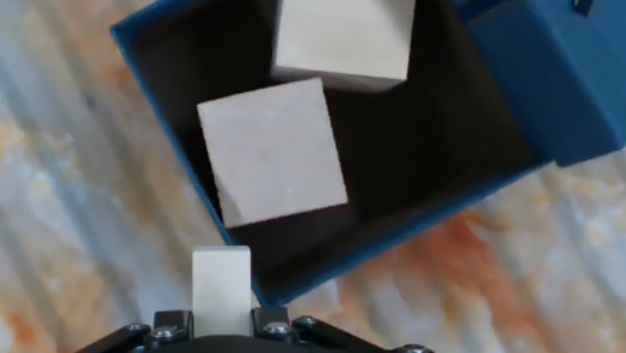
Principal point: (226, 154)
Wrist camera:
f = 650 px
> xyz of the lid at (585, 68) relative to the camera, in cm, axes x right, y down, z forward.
[14.4, -3.4, 26.1]
